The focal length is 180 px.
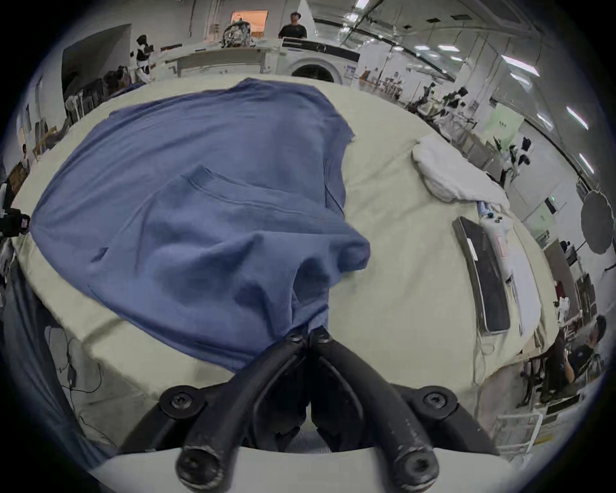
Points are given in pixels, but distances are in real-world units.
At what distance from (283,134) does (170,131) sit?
195 mm

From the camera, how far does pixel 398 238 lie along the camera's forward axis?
6.40 inches

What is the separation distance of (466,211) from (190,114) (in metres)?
0.53

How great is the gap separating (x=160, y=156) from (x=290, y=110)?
0.728 ft

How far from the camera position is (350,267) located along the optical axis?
0.426 ft

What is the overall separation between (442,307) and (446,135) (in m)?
4.47

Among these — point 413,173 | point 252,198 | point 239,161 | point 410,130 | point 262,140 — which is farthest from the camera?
point 410,130

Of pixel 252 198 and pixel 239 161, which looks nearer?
pixel 252 198

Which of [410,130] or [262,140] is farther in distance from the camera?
[410,130]

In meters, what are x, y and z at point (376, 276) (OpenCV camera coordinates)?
(0.054, 0.023, 0.137)

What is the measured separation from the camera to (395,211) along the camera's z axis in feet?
0.60

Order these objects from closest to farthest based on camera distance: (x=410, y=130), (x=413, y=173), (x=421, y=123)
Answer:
(x=413, y=173) < (x=410, y=130) < (x=421, y=123)

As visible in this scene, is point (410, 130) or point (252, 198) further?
point (410, 130)

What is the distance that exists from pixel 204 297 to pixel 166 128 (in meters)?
0.31

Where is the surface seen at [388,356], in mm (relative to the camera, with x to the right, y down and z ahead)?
(57, 77, 105)

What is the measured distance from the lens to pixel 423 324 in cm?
12.2

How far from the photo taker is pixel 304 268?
11.4cm

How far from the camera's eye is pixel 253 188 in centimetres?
15.3

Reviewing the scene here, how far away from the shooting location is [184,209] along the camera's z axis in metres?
0.14

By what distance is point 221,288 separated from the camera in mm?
115

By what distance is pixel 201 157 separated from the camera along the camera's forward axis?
174 millimetres

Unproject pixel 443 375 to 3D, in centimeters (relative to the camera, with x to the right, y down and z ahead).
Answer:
(11.3, 10.8, 9.9)
